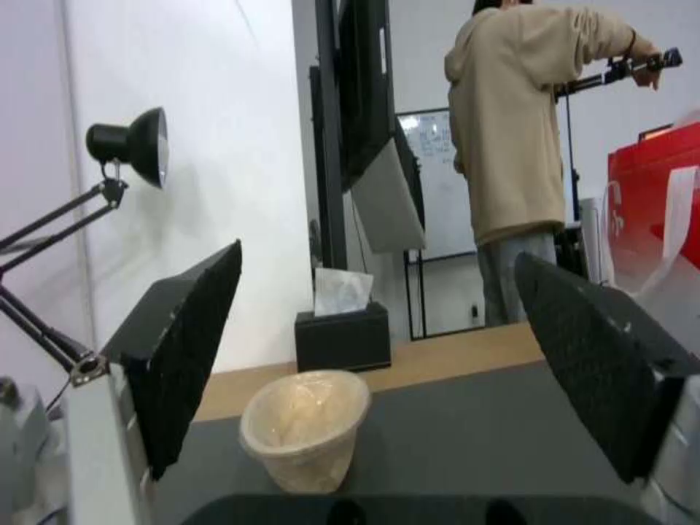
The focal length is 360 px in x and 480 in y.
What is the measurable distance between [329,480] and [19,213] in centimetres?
88.4

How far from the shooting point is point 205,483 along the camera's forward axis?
1.446ft

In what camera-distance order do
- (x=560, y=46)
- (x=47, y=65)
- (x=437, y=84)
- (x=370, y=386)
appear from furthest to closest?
(x=437, y=84)
(x=560, y=46)
(x=47, y=65)
(x=370, y=386)

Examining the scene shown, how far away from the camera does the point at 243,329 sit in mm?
888

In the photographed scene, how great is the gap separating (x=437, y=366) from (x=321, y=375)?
300mm

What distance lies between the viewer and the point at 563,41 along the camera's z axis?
1.19 metres

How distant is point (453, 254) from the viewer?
3018 millimetres

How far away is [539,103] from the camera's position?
4.129 ft

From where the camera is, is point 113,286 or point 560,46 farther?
point 560,46

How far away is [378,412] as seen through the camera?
0.56 m

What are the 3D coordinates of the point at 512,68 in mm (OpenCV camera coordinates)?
(602, -537, 1278)

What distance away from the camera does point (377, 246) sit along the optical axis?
7.470ft

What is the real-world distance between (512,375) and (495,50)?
3.415 ft

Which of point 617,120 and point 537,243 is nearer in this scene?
point 537,243

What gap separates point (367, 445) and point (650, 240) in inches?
18.01

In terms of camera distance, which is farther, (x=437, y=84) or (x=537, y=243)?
(x=437, y=84)

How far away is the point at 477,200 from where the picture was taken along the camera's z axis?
1.41m

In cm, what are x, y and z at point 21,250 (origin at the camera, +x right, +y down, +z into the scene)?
(-61.0, -1.9, 64.8)

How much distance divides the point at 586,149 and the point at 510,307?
2.74 metres

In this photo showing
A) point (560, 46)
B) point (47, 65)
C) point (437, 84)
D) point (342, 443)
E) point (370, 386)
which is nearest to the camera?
point (342, 443)

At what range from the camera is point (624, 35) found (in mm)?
1175

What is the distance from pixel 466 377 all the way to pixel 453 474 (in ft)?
0.85

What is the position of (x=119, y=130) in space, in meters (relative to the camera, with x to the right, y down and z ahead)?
(-0.446, -0.195, 0.681)
